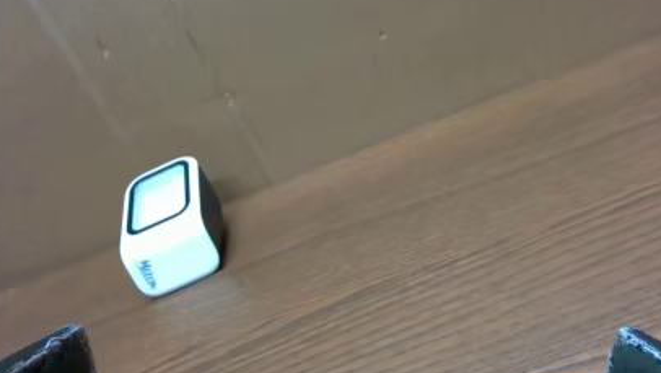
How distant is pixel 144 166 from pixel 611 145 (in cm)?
52.6

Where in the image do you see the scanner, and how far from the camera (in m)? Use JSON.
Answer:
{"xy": [171, 228], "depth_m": 0.522}

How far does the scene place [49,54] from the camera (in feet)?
1.983

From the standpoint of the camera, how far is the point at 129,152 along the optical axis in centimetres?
66.1

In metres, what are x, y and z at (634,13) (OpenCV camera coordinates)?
(0.337, -0.191, 0.561)

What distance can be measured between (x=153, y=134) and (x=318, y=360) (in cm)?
39.1

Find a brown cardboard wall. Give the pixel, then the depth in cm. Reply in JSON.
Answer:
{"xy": [323, 2], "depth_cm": 56.8}

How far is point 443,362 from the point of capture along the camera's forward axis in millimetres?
326

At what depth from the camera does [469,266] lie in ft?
1.274

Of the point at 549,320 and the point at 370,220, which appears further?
the point at 370,220

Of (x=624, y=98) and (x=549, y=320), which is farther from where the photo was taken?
(x=624, y=98)

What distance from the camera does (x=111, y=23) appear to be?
0.586 m

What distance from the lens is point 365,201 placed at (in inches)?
21.07

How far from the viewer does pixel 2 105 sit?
0.636m

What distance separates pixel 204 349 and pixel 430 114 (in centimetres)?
36.2

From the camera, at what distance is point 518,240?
387mm

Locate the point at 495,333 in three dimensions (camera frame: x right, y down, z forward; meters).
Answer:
(0.103, 0.090, 0.327)

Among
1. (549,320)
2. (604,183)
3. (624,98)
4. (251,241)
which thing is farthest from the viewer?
(251,241)

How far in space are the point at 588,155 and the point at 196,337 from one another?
36.7cm
